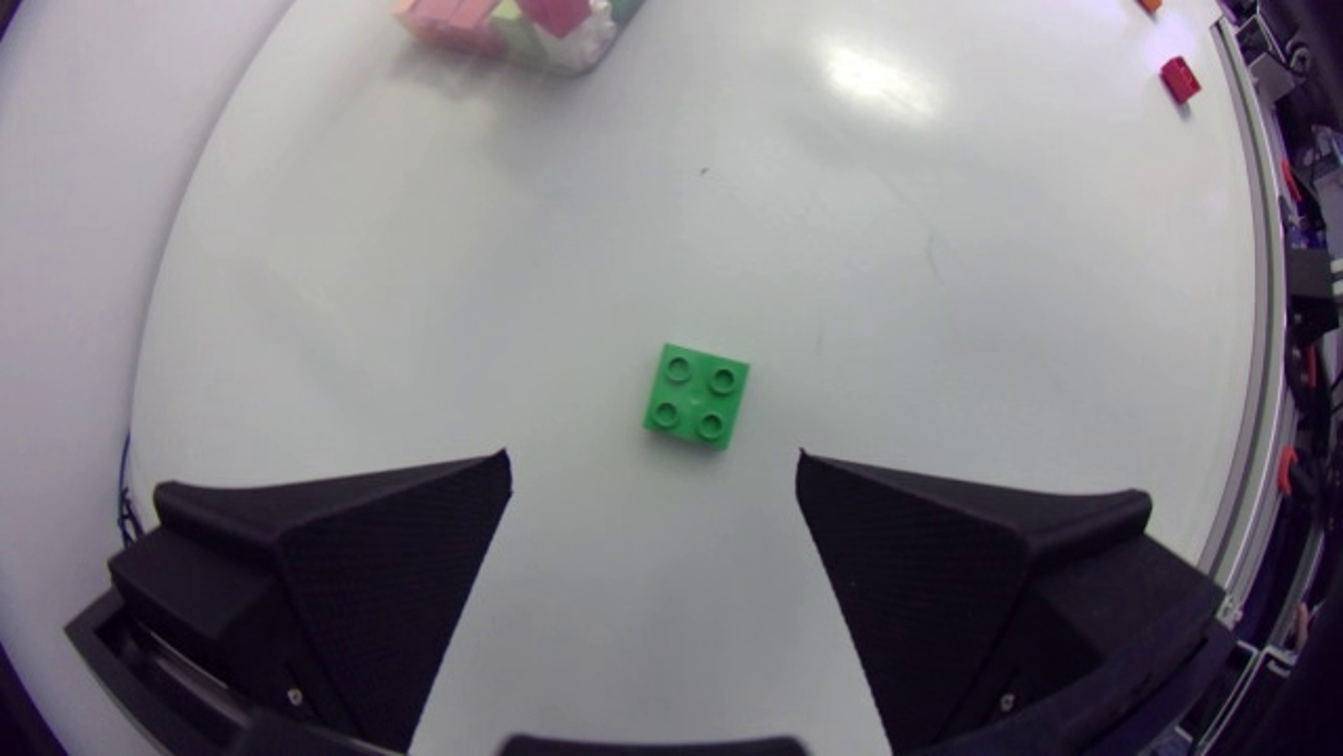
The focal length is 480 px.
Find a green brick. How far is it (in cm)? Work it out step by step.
Position in the image: (699, 395)
Edge pixels: (684, 439), (707, 354)
Size in pixels = √((707 − 684)² + (439 − 354)²) = 88 px
Physical size ≈ 3.1 cm
Distance from the camera = focal length × physical size ÷ size in pixels = 480 × 3.1 ÷ 88 = 16.9 cm
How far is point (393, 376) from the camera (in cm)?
20.7
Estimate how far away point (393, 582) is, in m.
0.064
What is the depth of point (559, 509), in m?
0.189
